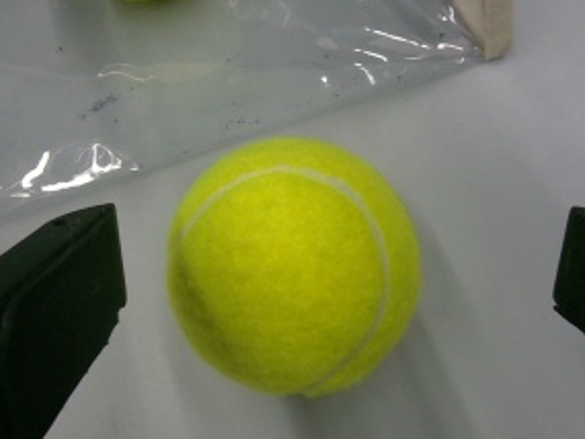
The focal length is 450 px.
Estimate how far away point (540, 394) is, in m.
0.135
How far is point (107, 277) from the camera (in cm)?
7.8
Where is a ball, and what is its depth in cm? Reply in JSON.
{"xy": [294, 263], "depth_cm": 8.9}
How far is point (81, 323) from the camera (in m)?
0.070
